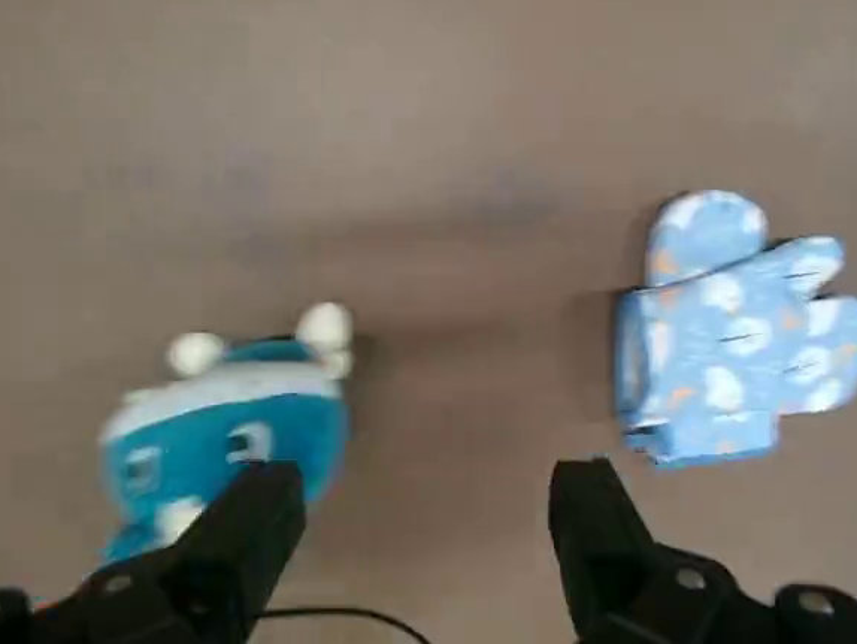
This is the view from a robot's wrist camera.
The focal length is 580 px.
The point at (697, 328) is 4.1 centimeters above the tabletop.
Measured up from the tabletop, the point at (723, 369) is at 4.1 centimeters.
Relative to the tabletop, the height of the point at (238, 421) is 16.6 centimeters.
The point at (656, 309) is 3.6 centimeters above the tabletop.
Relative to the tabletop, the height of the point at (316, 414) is 14.5 centimeters.
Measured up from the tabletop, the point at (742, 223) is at 2.0 centimeters.
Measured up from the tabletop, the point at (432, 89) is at 0.0 centimeters.
